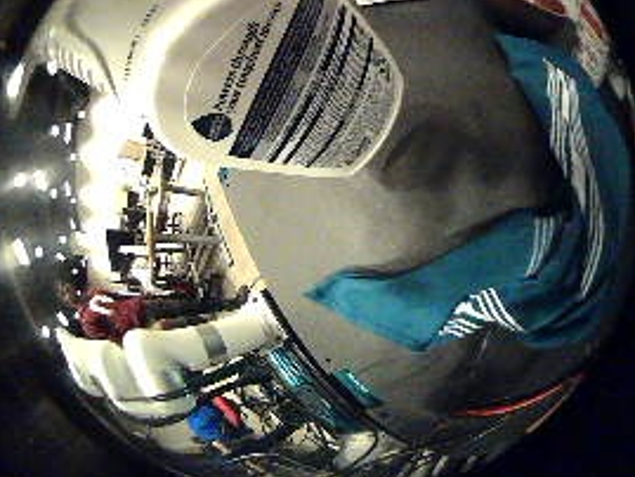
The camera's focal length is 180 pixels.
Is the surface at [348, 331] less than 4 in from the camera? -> no
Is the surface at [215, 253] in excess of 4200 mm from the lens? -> no
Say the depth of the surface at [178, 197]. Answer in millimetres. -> 3182 mm
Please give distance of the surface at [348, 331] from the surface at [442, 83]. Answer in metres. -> 0.351 m
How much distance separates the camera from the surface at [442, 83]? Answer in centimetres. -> 13.3 cm
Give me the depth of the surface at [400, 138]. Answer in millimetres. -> 178 mm
